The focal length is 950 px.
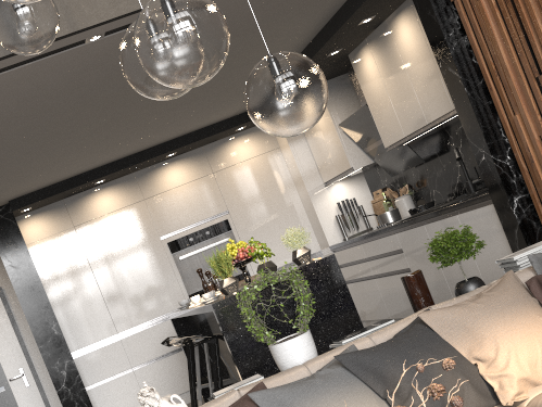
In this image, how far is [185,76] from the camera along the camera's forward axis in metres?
2.33

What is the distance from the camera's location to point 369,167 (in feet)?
30.7

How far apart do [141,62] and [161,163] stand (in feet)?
23.3

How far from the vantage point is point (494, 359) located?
397 centimetres

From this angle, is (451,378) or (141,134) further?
(141,134)

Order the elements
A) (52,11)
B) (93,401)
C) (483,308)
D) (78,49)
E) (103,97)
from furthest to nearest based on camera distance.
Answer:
(93,401)
(103,97)
(78,49)
(483,308)
(52,11)

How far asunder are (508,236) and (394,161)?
2.42m

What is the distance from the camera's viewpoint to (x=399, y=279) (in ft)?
26.2

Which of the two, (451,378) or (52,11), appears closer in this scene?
(52,11)

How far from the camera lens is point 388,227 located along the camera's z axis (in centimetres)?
780

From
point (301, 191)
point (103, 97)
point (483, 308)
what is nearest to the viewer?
point (483, 308)

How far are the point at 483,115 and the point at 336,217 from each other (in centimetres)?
360

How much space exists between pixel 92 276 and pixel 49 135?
2.78 m

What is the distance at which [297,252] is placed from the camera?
21.2 feet

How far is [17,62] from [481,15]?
268cm

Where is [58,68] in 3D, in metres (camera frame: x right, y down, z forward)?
(-1.13, -0.71, 5.08)

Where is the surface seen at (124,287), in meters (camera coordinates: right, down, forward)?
(-1.43, 0.81, 9.15)

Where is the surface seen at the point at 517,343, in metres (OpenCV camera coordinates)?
(1.03, 0.59, 4.00)

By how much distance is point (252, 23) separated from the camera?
5905mm

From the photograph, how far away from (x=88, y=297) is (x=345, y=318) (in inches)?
139

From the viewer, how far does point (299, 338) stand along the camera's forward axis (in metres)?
4.47

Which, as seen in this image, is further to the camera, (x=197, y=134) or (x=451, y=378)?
(x=197, y=134)

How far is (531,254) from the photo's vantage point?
449cm
